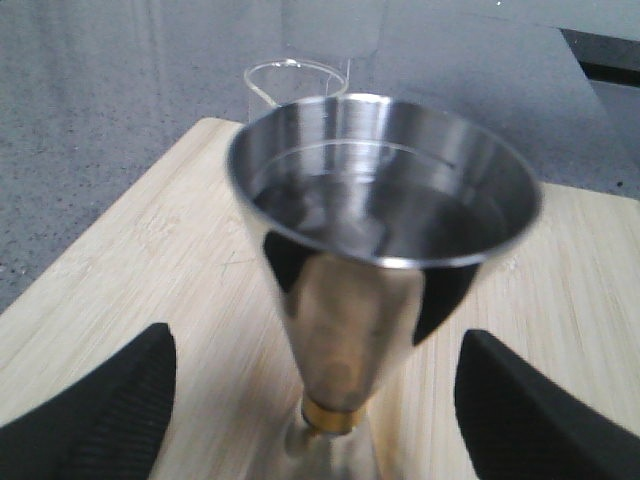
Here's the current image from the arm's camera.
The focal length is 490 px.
Distance from the end of the fingers to the jigger at pixel (380,200), please. Round it. Say it as you would aloud.

Four centimetres

